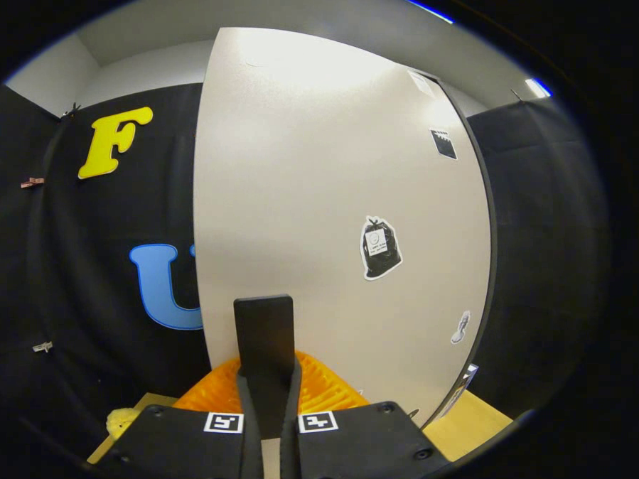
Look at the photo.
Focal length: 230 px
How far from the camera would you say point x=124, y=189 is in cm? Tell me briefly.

49.9 cm.

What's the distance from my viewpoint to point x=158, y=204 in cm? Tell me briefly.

I'd estimate 53.9 cm.

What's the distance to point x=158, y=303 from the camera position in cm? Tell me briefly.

About 50.5 cm from the camera.

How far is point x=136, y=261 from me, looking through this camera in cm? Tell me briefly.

Around 49.7 cm.

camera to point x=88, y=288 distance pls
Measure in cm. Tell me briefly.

I'd say 42.6 cm.

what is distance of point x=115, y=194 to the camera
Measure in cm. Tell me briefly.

Maybe 48.7 cm.

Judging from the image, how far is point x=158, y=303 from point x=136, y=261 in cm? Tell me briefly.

15.3 cm

